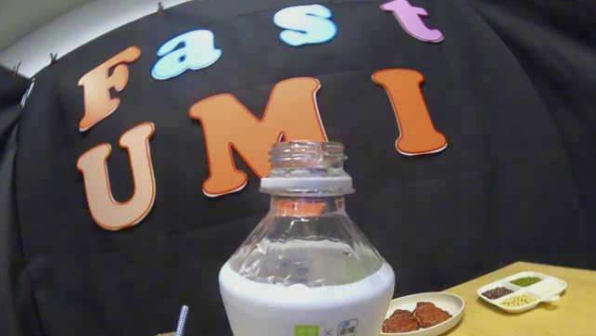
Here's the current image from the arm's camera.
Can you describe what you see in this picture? An open bottle stands in the foreground, with dishes of food on a table to the right and large cut-out letters on a dark cloth behind.
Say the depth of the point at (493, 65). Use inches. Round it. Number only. 35
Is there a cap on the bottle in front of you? No, there's no cap.
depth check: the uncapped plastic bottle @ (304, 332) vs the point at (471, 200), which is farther point at (471, 200)
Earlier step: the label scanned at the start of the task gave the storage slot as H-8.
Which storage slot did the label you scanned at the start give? The label gave storage slot H-8.
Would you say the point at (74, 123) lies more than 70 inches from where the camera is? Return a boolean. false
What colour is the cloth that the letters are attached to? Black.
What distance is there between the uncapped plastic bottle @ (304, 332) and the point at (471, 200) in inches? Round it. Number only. 31
